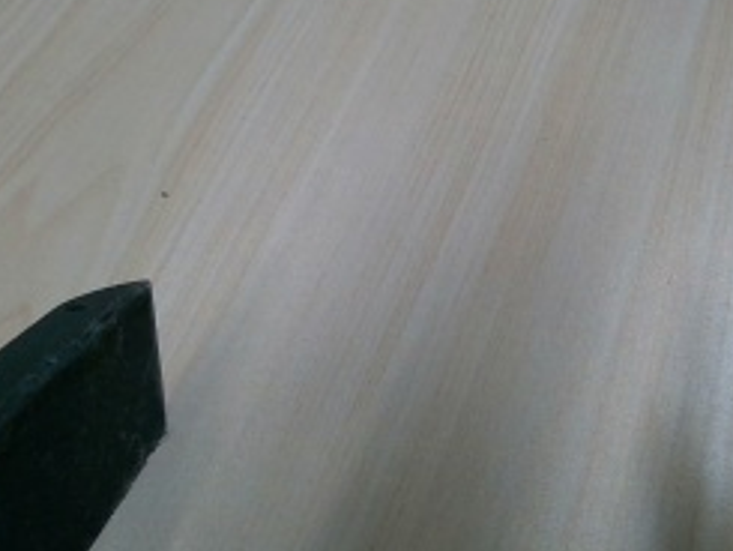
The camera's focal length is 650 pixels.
(1) Say the depth of the point at (587,25).
1. 10 cm 2. 16 cm
Solution: 2
(2) How far is the point at (423,447) to the point at (587,25)?
1. 6 cm 2. 11 cm 3. 3 cm
Solution: 2
(3) Compute the depth of the point at (154,459) in camera coordinates.
1. 29 cm 2. 13 cm
Solution: 2
(4) What's the camera depth reading for the point at (100,318)?
1. 8 cm 2. 4 cm 3. 15 cm 4. 29 cm
Solution: 1
(5) Work out how far the point at (163,217) is from the camera's viewpoint.
1. 16 cm 2. 33 cm 3. 8 cm 4. 4 cm
Solution: 1
(6) Is the point at (169,103) at a shallower depth than the point at (471,160)?
1. No 2. Yes
Solution: 1
(7) Report the depth value at the point at (423,447).
1. 13 cm 2. 23 cm
Solution: 1
(8) Can you measure the point at (169,103) to the point at (163,217)?
1. 4 cm 2. 7 cm
Solution: 1
